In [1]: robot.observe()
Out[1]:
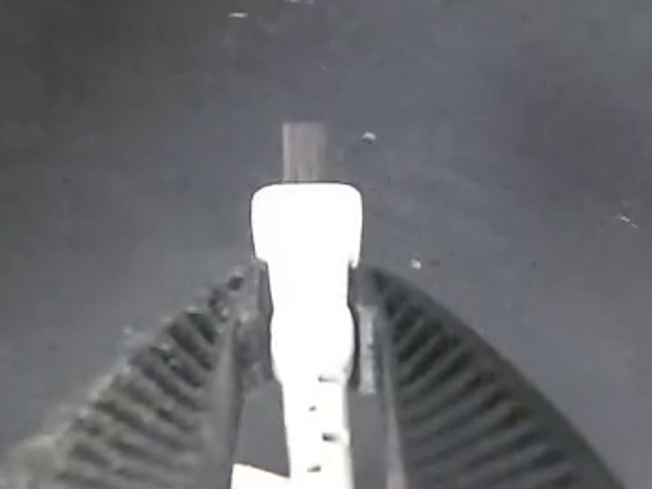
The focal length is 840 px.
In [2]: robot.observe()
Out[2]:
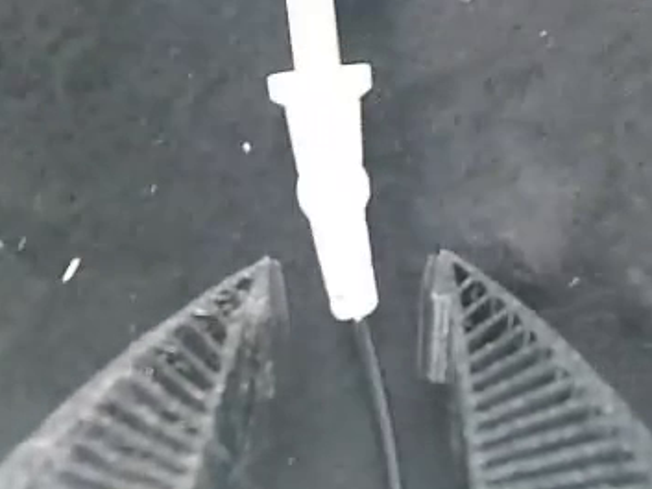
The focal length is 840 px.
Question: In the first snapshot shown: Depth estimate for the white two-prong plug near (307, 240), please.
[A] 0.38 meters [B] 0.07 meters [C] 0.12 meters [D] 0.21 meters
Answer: C

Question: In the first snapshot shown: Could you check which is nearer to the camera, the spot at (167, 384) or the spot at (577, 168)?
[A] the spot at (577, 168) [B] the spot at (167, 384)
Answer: B

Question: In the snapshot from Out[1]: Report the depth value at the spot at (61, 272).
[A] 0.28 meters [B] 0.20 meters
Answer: B

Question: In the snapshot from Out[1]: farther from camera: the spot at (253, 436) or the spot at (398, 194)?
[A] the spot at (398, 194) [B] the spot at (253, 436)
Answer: B

